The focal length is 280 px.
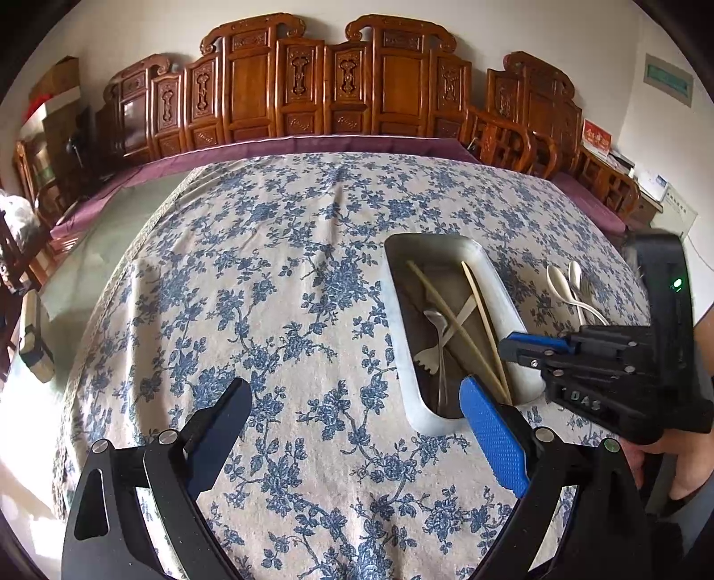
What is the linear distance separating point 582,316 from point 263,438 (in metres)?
0.428

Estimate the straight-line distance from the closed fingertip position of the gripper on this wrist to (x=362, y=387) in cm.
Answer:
12.1

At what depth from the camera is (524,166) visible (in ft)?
2.342

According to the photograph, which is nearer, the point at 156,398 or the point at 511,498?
the point at 511,498

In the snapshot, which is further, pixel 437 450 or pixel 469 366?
pixel 469 366

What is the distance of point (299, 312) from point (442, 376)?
0.163 metres

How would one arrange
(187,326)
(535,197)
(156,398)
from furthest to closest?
(535,197), (187,326), (156,398)

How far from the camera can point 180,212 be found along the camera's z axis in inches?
16.92

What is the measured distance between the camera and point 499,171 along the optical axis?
63.5cm

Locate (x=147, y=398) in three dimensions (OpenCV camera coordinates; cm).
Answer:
(-21.4, 9.7, 20.9)

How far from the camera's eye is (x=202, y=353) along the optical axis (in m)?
0.254

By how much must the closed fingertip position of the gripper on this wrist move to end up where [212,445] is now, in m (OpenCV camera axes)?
(-0.048, 0.013, -0.056)

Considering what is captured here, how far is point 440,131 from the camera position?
110.5 centimetres

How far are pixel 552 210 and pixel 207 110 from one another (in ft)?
4.807

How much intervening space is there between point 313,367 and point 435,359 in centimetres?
11.6

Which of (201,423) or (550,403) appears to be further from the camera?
(550,403)

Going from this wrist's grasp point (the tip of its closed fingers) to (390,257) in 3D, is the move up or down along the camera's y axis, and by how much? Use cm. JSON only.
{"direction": "up", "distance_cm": 8.8}

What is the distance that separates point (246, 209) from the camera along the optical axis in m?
0.431

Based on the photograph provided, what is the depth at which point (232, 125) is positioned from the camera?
101.5 cm

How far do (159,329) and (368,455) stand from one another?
272mm

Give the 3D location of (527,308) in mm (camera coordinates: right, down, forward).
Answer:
(227, 6, 314)

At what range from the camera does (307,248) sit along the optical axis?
1.180ft

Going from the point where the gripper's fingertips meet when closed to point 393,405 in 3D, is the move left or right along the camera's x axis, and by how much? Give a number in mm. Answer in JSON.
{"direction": "right", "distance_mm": 34}

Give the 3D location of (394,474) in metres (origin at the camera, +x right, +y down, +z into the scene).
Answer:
(0.031, 0.140, 0.192)

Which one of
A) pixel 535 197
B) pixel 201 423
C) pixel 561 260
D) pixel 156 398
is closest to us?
pixel 201 423

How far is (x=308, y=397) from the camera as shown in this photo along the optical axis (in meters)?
0.234

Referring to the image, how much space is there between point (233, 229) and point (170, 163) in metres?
1.020
